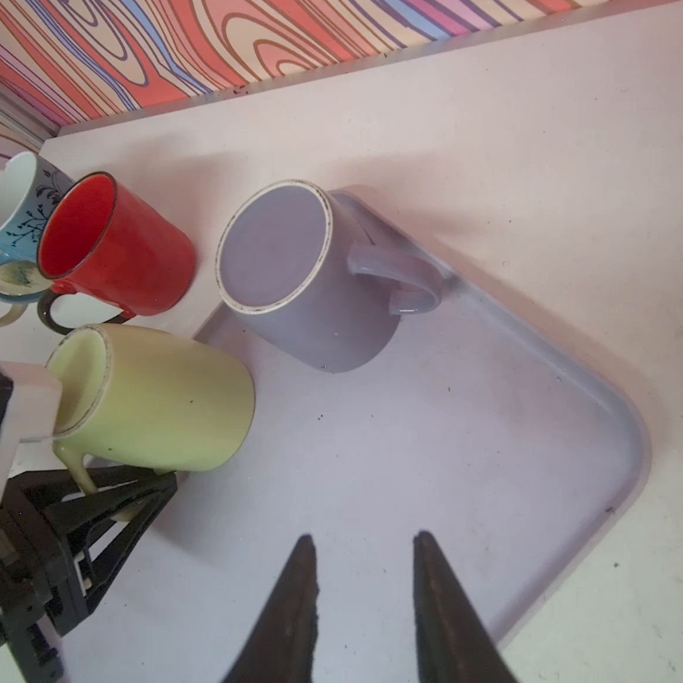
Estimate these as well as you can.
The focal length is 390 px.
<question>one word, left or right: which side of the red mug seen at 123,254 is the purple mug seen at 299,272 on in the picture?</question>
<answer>Right</answer>
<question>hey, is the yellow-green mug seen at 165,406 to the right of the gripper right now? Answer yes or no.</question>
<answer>No</answer>
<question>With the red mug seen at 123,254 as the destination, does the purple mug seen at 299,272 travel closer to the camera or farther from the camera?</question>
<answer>Farther</answer>
